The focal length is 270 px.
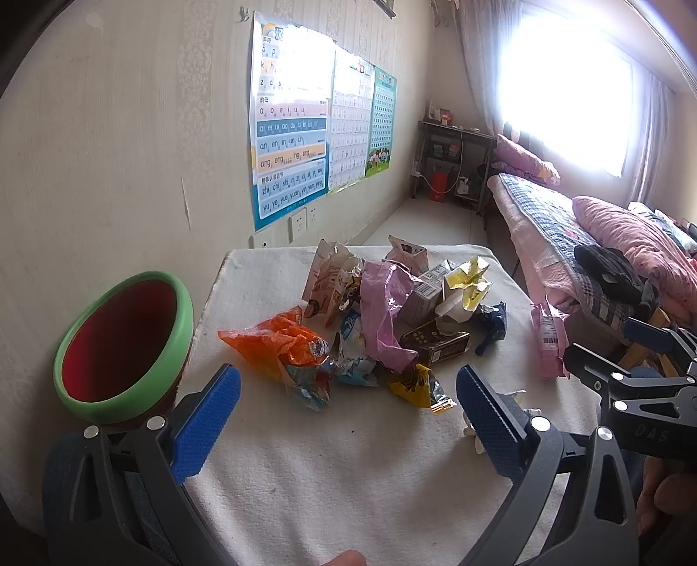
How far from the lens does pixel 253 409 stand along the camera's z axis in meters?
0.231

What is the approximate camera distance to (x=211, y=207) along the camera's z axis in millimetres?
496

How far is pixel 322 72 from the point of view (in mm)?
619

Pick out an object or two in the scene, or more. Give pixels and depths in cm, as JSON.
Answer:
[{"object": "orange snack bag", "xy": [279, 344], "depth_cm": 24.2}, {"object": "table", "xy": [331, 475], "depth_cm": 18.9}, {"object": "small yellow wrapper", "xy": [416, 385], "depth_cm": 24.0}]

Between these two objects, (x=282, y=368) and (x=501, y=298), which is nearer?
(x=282, y=368)

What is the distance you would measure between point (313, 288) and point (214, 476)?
0.225m

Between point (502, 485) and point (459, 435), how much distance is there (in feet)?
0.237

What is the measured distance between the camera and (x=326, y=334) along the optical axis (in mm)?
322

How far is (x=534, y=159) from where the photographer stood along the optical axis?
5.056 feet

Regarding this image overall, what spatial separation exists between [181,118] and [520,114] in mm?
2696

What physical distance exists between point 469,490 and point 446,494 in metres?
0.023

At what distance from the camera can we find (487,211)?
1.947 metres

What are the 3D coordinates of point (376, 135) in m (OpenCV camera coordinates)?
(0.134, -0.792, 1.172)

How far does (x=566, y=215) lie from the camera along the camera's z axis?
905 millimetres

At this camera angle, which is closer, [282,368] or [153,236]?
[282,368]

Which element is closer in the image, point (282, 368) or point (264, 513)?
point (264, 513)

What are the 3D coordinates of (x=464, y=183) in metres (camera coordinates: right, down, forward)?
(1.032, -0.989, 2.112)

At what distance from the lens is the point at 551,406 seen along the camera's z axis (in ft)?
0.773
